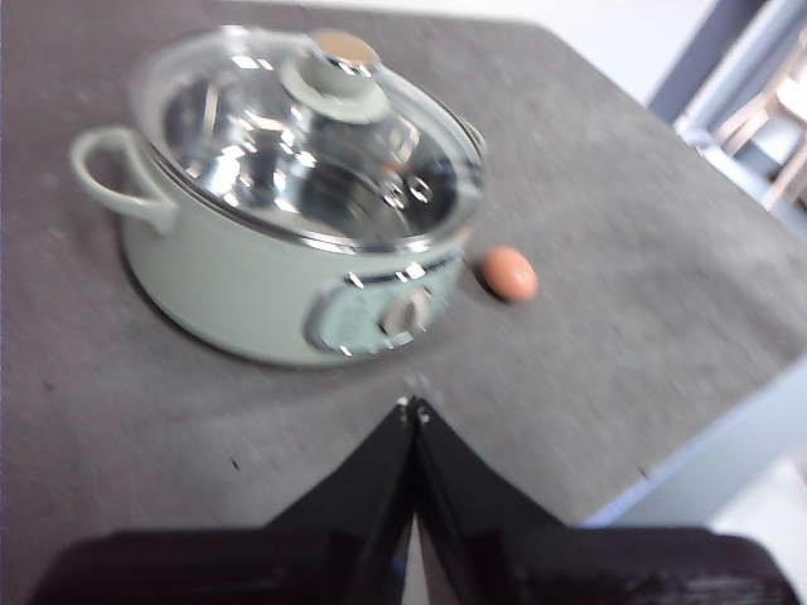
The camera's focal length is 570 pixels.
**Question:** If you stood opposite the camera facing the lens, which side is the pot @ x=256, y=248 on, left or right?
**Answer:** Right

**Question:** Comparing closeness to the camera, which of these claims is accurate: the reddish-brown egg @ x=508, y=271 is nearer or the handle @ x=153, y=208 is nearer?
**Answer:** The handle is nearer

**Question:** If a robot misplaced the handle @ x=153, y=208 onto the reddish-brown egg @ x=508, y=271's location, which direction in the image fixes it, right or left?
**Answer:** Left

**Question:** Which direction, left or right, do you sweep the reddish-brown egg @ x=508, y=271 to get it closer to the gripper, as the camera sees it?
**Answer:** Left

